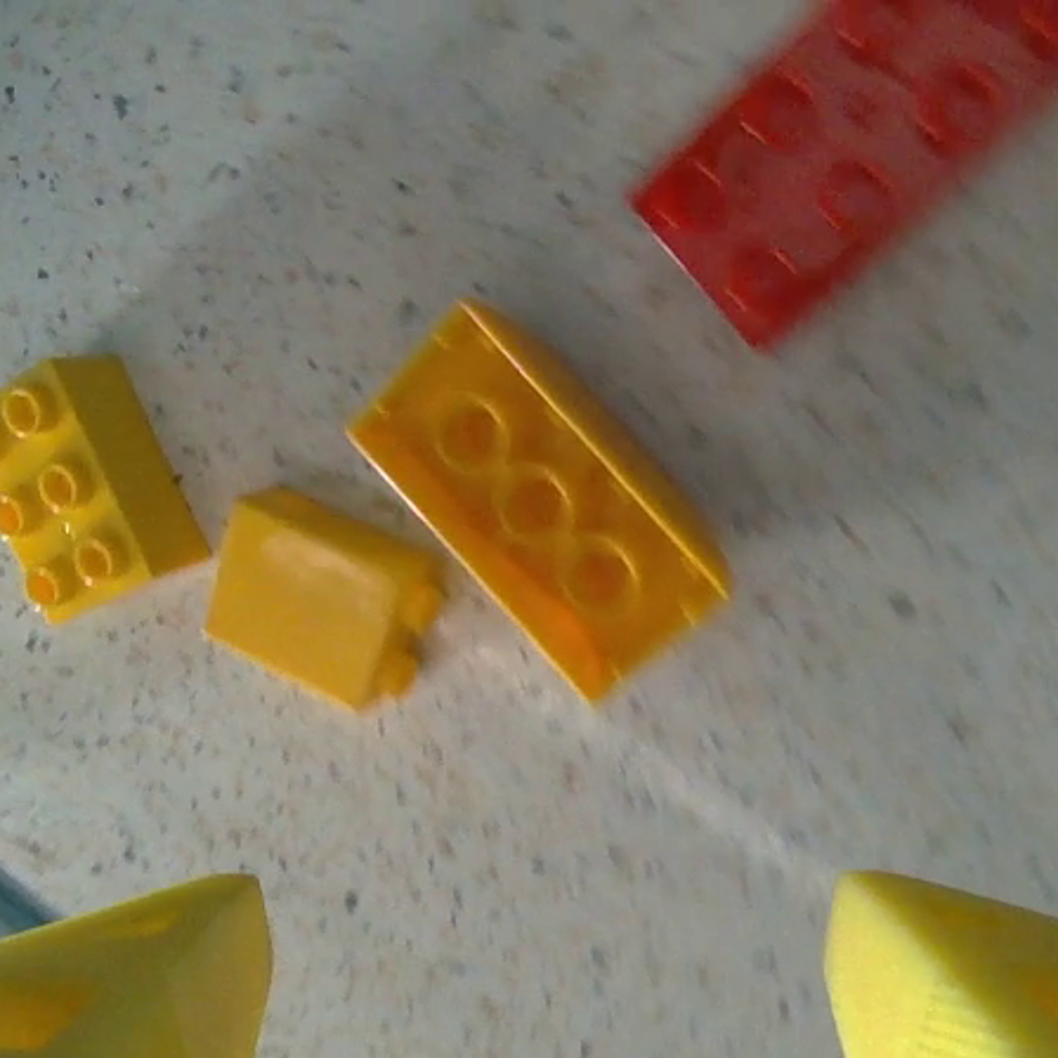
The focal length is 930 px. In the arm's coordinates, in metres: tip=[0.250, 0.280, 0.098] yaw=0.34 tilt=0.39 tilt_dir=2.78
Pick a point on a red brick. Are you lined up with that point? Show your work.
Red brick: at (884, 142)
Spot straight below the gripper: (682, 664)
Gap right in the picture ≈ 0.030 m
Gap up in the picture ≈ 0.084 m
Picture right, in the arm's axes = (cos(yaw), sin(yaw)) = (cos(0.34), sin(0.34)) = (0.943, 0.333)
Picture up, in the arm's axes = (-sin(yaw), cos(yaw)) = (-0.333, 0.943)
Move = gap right * picture right + gap up * picture up = 0.030 * (0.943, 0.333) + 0.084 * (-0.333, 0.943) = (0.000, 0.089) m
New position = tip + move = (0.250, 0.280) + (0.000, 0.089) = (0.250, 0.369) m
Length of the move = sqrt(0.000^2 + 0.089^2) = 0.089 m
Lined up (within 0.02 m)? 0.089 >= 0.02, so no
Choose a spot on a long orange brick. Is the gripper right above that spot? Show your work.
Long orange brick: at (534, 497)
Spot straight below the gripper: (682, 664)
Gap right in the picture ≈ -0.022 m
Gap up in the picture ≈ 0.034 m
Picture right, in the arm's axes = (cos(yaw), sin(yaw)) = (cos(0.34), sin(0.34)) = (0.943, 0.333)
Picture up, in the arm's axes = (-sin(yaw), cos(yaw)) = (-0.333, 0.943)
Move = gap right * picture right + gap up * picture up = -0.022 * (0.943, 0.333) + 0.034 * (-0.333, 0.943) = (-0.032, 0.025) m
New position = tip + move = (0.250, 0.280) + (-0.032, 0.025) = (0.218, 0.305) m
Length of the move = sqrt((-0.032)^2 + 0.025^2) = 0.041 m
Lined up (within 0.02 m)? 0.041 >= 0.02, so no
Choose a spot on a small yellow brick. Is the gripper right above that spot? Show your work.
Small yellow brick: at (319, 598)
Spot straight below the gripper: (682, 664)
Gap right in the picture ≈ -0.066 m
Gap up in the picture ≈ 0.013 m
Picture right, in the arm's axes = (cos(yaw), sin(yaw)) = (cos(0.34), sin(0.34)) = (0.943, 0.333)
Picture up, in the arm's axes = (-sin(yaw), cos(yaw)) = (-0.333, 0.943)
Move = gap right * picture right + gap up * picture up = -0.066 * (0.943, 0.333) + 0.013 * (-0.333, 0.943) = (-0.067, -0.010) m
New position = tip + move = (0.250, 0.280) + (-0.067, -0.010) = (0.183, 0.270) m
Length of the move = sqrt((-0.067)^2 + (-0.010)^2) = 0.068 m
Lined up (within 0.02 m)? 0.068 >= 0.02, so no
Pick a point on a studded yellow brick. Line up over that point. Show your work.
Studded yellow brick: at (83, 485)
Spot straight below the gripper: (682, 664)
Gap right in the picture ≈ -0.115 m
Gap up in the picture ≈ 0.034 m
Picture right, in the arm's axes = (cos(yaw), sin(yaw)) = (cos(0.34), sin(0.34)) = (0.943, 0.333)
Picture up, in the arm's axes = (-sin(yaw), cos(yaw)) = (-0.333, 0.943)
Move = gap right * picture right + gap up * picture up = -0.115 * (0.943, 0.333) + 0.034 * (-0.333, 0.943) = (-0.120, -0.006) m
New position = tip + move = (0.250, 0.280) + (-0.120, -0.006) = (0.130, 0.274) m
Length of the move = sqrt((-0.120)^2 + (-0.006)^2) = 0.120 m
Already lined up (within 0.02 m)? 0.120 >= 0.02, so no
